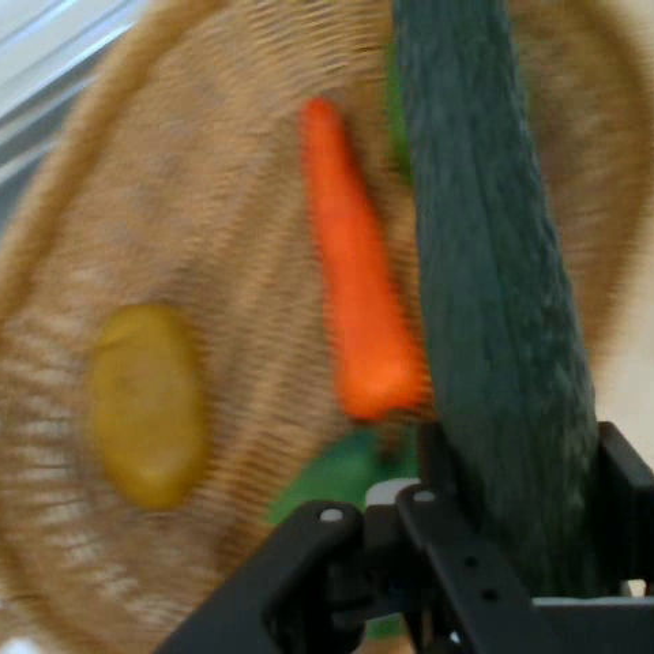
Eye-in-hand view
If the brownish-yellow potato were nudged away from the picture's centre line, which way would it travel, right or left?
left

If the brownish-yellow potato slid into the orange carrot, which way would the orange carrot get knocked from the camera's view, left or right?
right

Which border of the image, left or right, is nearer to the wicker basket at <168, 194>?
left

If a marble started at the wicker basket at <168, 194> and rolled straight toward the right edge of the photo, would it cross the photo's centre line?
yes

